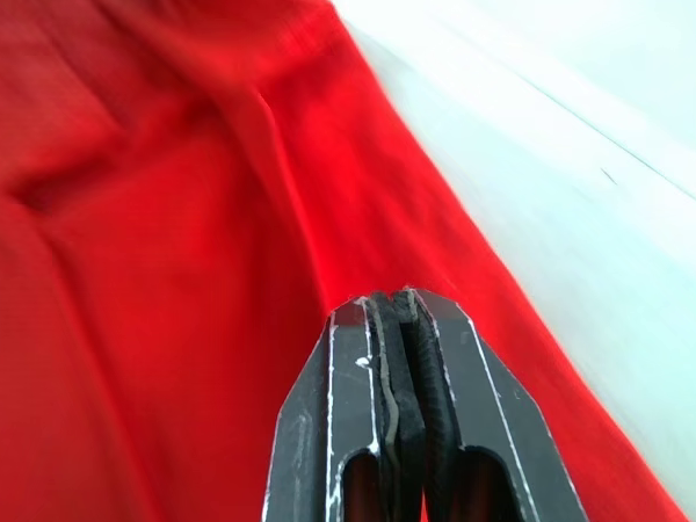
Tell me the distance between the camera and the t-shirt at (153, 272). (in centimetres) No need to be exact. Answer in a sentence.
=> The depth is 14 centimeters.
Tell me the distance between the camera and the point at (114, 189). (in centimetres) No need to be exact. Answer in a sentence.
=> The depth is 16 centimeters.
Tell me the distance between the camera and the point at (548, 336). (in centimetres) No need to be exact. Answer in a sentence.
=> The depth is 14 centimeters.
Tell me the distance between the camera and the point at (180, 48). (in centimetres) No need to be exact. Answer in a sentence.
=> The depth is 20 centimeters.
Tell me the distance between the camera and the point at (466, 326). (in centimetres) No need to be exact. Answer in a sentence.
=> The depth is 7 centimeters.
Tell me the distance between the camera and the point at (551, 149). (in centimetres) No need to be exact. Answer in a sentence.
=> The depth is 18 centimeters.
